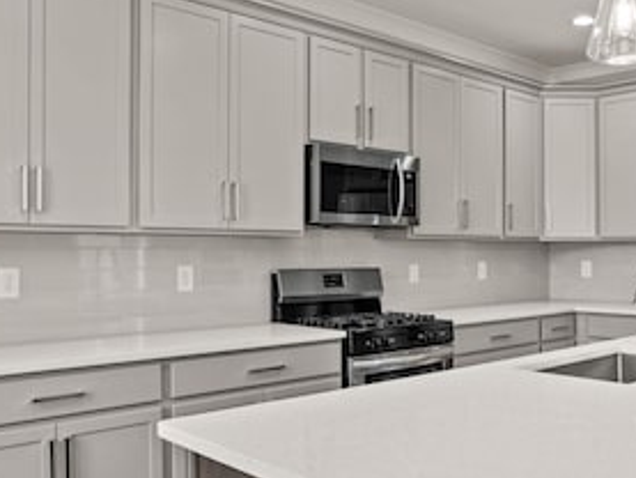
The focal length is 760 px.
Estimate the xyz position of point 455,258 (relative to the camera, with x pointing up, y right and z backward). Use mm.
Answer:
(-127, 906, -4874)

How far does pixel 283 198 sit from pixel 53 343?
1.19 meters

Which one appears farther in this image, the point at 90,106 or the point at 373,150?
the point at 373,150

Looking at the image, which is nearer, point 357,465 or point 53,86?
point 357,465

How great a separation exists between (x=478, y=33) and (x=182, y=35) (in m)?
1.92

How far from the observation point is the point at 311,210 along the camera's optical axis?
3.77m

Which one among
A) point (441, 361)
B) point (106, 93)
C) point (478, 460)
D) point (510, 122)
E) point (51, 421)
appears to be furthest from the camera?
point (510, 122)

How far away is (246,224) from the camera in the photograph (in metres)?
3.57

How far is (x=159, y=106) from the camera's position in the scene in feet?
10.8

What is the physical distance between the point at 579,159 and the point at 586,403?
3.61 meters

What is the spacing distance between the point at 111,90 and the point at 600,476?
2.56 meters

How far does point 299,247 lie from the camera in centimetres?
406

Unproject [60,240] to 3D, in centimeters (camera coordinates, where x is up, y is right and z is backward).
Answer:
(-1, -104, -329)

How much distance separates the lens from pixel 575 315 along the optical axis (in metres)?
4.73

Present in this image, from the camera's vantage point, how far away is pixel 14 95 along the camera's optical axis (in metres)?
2.92

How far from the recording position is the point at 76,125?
3.07m

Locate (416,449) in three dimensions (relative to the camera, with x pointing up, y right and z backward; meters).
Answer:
(-0.38, 0.18, -1.36)

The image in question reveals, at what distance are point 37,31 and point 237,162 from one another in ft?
3.16

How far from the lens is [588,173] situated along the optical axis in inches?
194

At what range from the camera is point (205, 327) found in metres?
3.68

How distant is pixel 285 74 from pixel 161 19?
0.65 m

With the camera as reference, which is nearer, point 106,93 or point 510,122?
point 106,93

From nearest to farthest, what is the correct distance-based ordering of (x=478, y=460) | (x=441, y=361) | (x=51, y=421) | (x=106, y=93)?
(x=478, y=460), (x=51, y=421), (x=106, y=93), (x=441, y=361)
